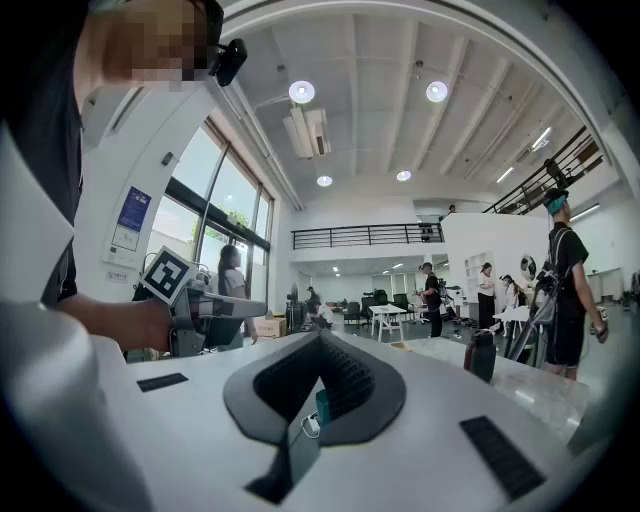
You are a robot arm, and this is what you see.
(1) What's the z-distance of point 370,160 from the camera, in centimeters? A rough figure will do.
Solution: 526 centimeters.
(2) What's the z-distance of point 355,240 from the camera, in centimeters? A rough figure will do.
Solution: 552 centimeters.
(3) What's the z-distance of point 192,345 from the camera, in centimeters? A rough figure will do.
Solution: 16 centimeters.
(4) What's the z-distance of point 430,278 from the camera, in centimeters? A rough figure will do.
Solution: 276 centimeters.
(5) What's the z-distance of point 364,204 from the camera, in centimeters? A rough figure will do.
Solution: 575 centimeters.
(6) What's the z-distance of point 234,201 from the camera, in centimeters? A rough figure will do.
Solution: 312 centimeters.
